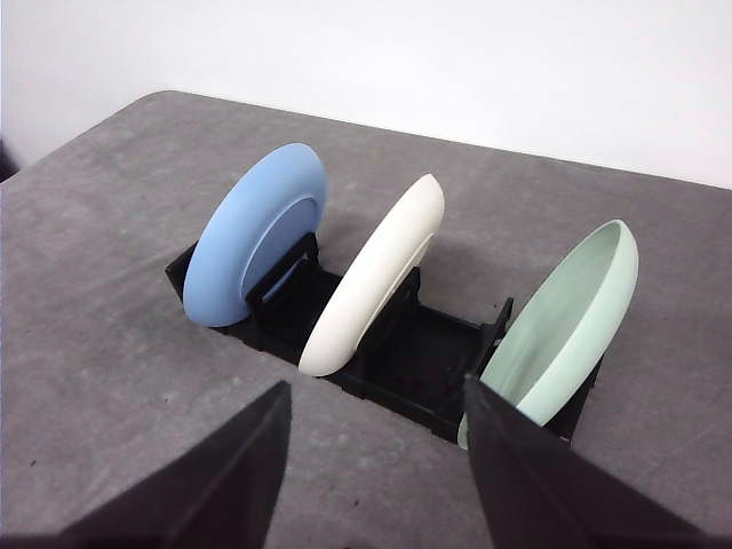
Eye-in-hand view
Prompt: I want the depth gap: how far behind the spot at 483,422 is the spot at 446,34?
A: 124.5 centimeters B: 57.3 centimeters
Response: B

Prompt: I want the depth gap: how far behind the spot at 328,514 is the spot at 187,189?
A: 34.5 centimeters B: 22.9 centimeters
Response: A

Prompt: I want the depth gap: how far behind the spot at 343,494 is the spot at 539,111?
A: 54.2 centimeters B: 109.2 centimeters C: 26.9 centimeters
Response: C

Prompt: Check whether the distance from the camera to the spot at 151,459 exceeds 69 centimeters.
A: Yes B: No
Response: B

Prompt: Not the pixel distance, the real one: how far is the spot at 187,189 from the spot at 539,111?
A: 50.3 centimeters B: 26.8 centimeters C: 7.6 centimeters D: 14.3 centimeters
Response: A

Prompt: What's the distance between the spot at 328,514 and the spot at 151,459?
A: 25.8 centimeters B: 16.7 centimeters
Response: B

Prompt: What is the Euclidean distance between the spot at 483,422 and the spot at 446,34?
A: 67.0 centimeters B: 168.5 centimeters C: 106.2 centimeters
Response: A

